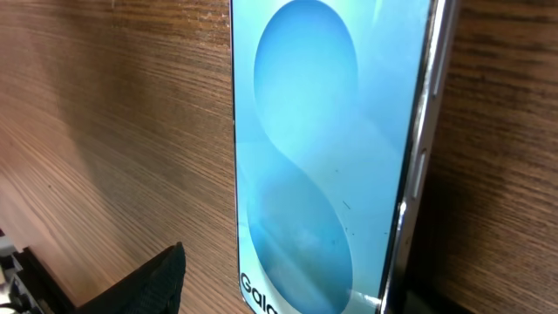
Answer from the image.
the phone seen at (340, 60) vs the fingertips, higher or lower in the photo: higher
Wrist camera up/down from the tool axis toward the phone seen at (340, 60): up
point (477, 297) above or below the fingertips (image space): below
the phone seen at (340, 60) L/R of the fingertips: right
